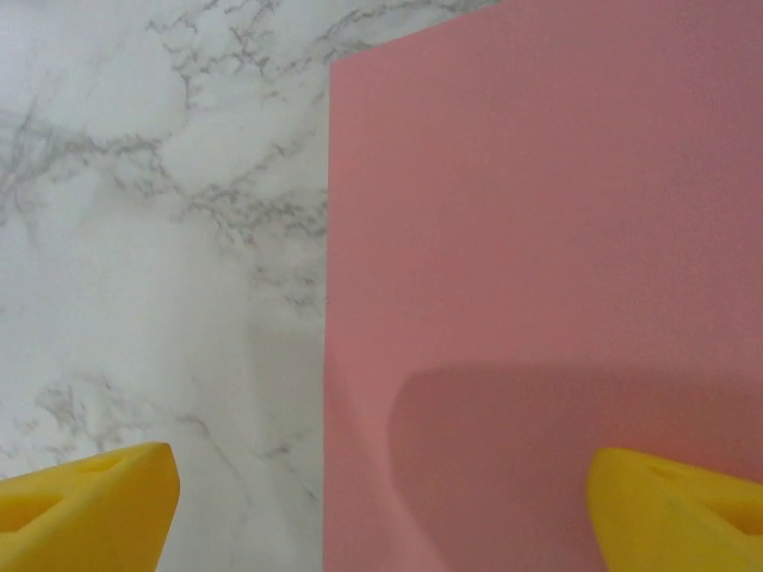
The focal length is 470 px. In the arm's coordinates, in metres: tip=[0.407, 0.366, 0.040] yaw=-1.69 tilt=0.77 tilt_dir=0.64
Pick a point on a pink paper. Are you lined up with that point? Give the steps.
Pink paper: at (546, 181)
Spot straight below the gripper: (440, 447)
Offset right in the picture ~ 0.027 m
Offset up in the picture ~ 0.061 m
Picture right, in the arm's axes = (cos(yaw), sin(yaw)) = (cos(-1.69), sin(-1.69)) = (-0.119, -0.993)
Picture up, in the arm's axes = (-sin(yaw), cos(yaw)) = (0.993, -0.119)
Move = offset right * picture right + offset up * picture up = 0.027 * (-0.119, -0.993) + 0.061 * (0.993, -0.119) = (0.057, -0.034) m
Goal = tip + move = (0.407, 0.366) + (0.057, -0.034) = (0.464, 0.332) m
Length of the move = sqrt(0.057**2 + (-0.034)**2) = 0.066 m
Lined up (within 0.02 m)? 0.066 >= 0.02, so no
